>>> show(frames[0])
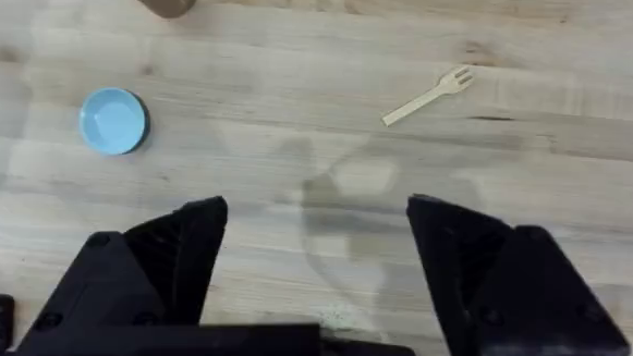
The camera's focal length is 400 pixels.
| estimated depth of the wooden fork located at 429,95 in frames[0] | 45.4cm |
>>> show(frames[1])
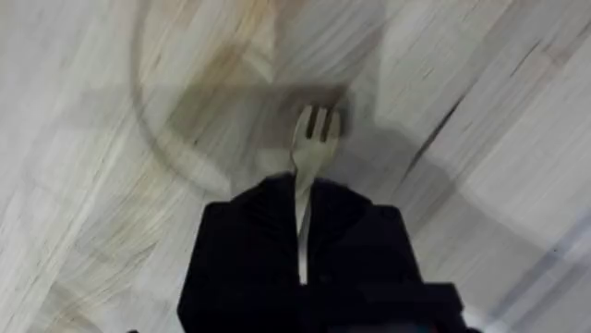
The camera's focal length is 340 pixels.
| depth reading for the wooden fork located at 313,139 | 20.3cm |
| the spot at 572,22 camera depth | 17.5cm |
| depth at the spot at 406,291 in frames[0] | 47.3cm |
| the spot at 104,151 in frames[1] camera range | 20.1cm |
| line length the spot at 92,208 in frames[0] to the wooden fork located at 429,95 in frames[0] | 42.5cm |
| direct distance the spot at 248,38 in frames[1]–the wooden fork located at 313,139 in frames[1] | 6.7cm |
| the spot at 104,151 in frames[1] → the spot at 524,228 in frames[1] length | 26.1cm |
